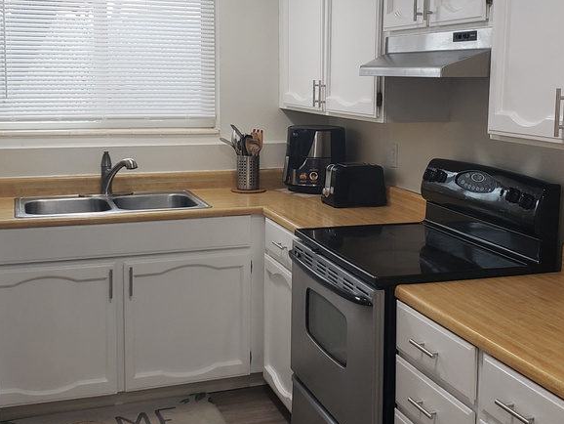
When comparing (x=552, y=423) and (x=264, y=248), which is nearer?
(x=552, y=423)

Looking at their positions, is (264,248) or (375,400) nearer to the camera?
(375,400)

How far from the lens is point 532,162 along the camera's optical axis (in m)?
2.50

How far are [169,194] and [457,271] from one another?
6.20 feet

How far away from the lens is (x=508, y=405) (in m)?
1.68

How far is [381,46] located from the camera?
285cm

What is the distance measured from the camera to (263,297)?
346 cm

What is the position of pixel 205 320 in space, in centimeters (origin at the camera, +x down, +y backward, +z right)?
(47, -340, -33)

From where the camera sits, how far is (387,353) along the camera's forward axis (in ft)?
7.19

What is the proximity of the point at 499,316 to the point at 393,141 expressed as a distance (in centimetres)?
168

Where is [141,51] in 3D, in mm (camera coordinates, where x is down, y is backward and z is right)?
(-795, -3783, -696)

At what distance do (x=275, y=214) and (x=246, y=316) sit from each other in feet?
1.74

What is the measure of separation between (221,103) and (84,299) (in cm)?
124

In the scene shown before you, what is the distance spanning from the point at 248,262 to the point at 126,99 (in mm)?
1071

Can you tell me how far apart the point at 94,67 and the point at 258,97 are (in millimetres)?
827

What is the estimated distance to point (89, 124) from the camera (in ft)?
12.4

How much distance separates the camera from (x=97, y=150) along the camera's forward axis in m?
3.72

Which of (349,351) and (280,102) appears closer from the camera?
(349,351)

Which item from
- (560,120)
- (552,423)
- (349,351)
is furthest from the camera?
(349,351)

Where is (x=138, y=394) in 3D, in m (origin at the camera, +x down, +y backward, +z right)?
(0.80, -3.46, -0.63)

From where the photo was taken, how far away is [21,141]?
11.9 feet

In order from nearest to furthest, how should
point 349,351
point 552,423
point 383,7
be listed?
point 552,423 < point 349,351 < point 383,7

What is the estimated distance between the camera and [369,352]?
220 cm
